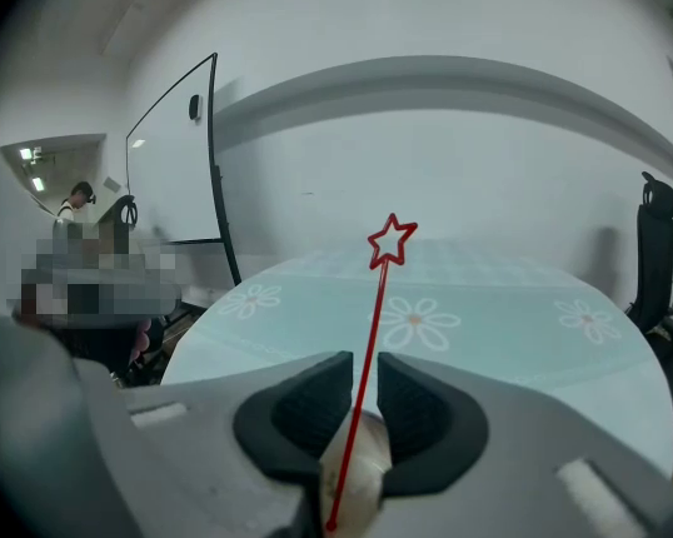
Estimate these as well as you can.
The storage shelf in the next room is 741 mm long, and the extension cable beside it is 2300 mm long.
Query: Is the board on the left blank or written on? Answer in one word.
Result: Blank
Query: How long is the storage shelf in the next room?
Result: 741 mm long
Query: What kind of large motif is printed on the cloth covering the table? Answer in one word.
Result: Flowers
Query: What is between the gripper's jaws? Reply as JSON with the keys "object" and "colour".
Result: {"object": "unidentified smooth item", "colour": "cream"}
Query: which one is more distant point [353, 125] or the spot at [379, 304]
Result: point [353, 125]
